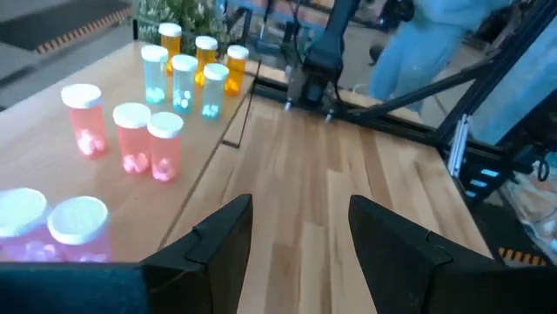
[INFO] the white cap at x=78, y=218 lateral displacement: 11.9 cm to the left.
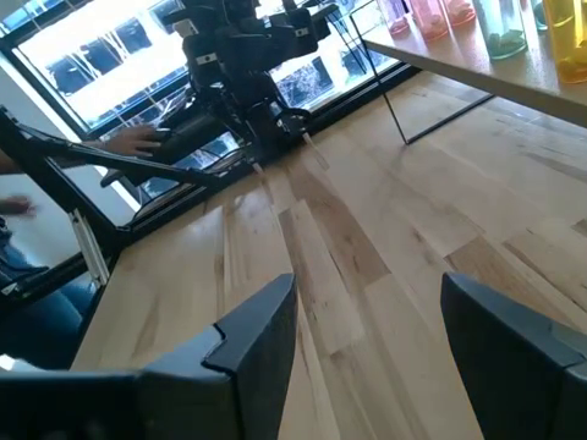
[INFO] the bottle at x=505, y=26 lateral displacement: 8.7 cm to the right.
